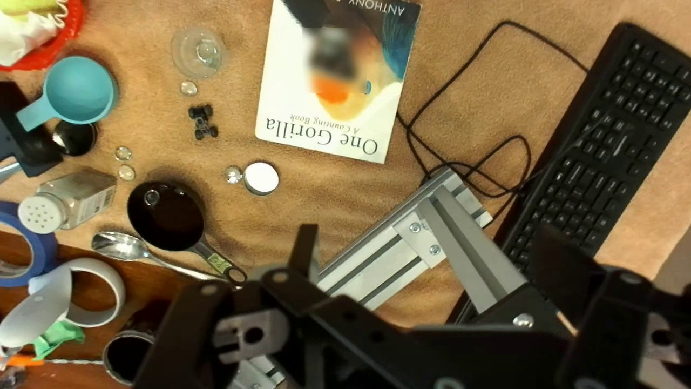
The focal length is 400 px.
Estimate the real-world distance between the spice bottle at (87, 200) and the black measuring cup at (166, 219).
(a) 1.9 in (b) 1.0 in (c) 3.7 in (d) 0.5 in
c
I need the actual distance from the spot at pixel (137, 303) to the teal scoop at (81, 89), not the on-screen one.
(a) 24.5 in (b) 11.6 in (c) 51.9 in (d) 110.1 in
b
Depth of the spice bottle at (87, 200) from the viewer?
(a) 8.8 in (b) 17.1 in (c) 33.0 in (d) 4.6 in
b
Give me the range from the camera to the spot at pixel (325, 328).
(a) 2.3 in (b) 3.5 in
b
